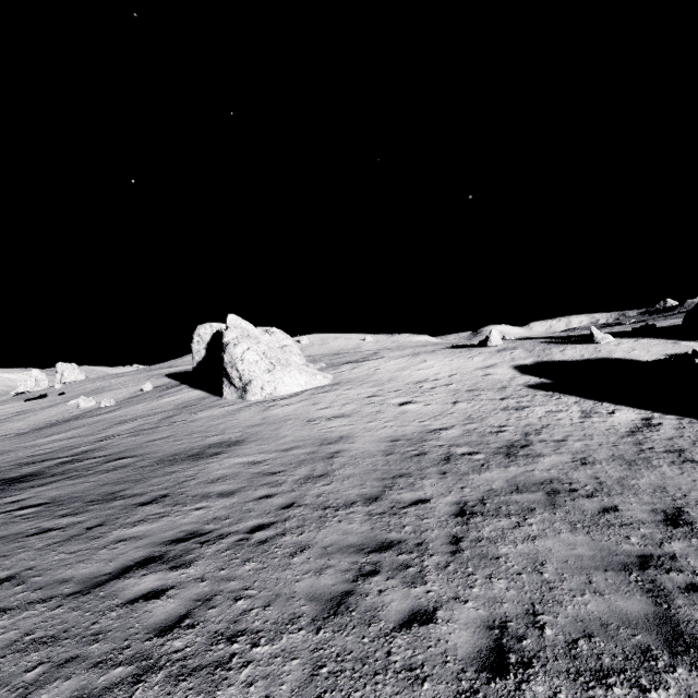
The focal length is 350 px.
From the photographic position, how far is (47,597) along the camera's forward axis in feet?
18.3

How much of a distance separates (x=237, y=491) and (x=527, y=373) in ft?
80.2

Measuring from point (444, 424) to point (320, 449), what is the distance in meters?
6.43

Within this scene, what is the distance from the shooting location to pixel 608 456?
38.2 ft

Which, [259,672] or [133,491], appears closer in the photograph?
[259,672]

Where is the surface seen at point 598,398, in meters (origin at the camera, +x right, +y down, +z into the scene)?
(14.64, 2.91, 20.50)

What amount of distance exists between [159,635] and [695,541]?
888 cm

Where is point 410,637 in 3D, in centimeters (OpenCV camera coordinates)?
(75, 353, 427)

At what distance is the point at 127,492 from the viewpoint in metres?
10.7

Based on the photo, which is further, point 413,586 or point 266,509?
point 266,509

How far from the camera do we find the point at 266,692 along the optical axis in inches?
142

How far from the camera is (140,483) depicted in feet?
37.7

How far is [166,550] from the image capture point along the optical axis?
22.6 ft

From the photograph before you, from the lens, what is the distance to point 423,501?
867cm

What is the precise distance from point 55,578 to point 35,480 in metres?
10.0

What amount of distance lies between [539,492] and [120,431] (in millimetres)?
24666

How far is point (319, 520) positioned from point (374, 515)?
127 cm

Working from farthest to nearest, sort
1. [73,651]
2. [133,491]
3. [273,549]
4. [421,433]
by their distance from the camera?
[421,433] → [133,491] → [273,549] → [73,651]

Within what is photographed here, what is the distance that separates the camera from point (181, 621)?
188 inches

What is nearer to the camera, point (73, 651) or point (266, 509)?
point (73, 651)

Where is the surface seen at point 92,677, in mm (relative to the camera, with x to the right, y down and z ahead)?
(-2885, 3693, 3920)

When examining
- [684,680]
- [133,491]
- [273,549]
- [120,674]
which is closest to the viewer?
[684,680]

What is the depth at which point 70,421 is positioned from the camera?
112 feet
